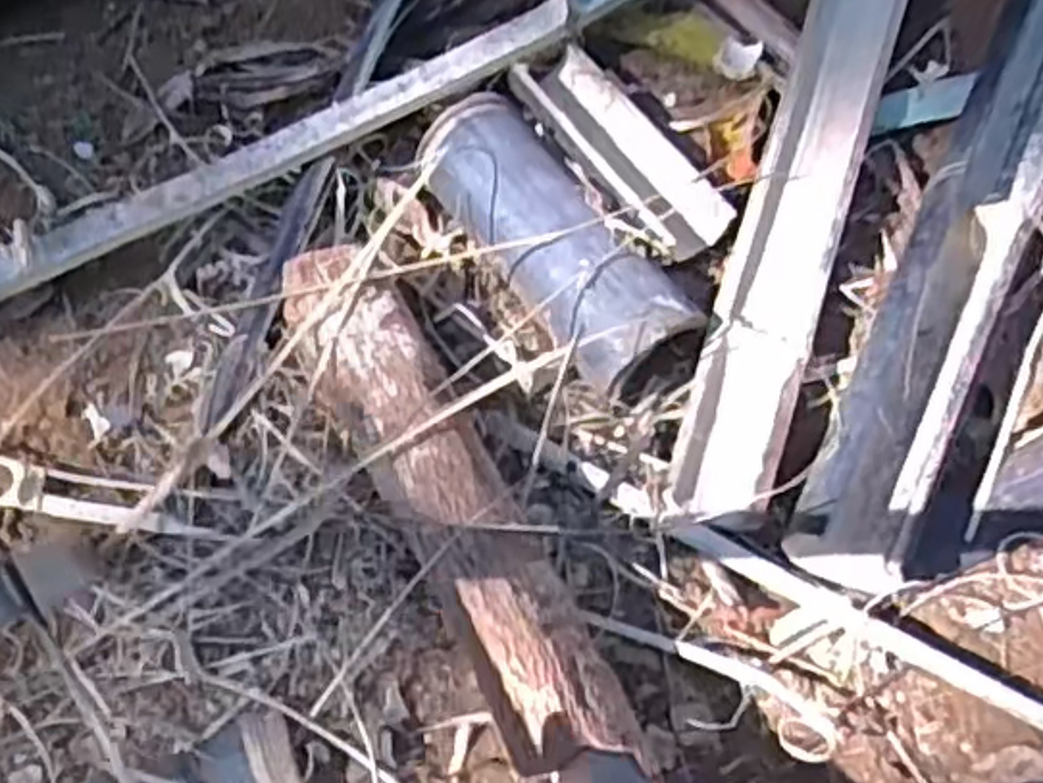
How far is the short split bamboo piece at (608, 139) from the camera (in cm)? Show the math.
Edge pixels: (521, 65), (697, 254)
Real span ≈ 19.5 cm
Span in pixels = √((697 - 521)² + (254 - 65)²) = 258 px
Focal length ≈ 1100 px
Depth = focal length · real span / span in pixels = 1100 · 19.5 / 258 = 83.1 cm
